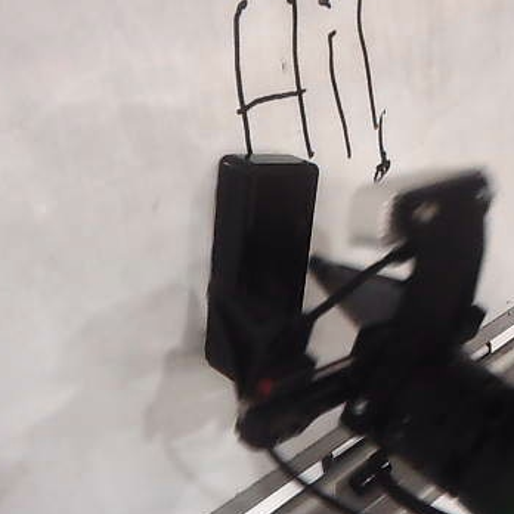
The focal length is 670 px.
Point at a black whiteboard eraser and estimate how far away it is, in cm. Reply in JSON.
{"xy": [266, 192], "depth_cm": 34.0}
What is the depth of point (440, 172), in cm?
46.4
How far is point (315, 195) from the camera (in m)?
0.366
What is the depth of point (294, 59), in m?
0.355
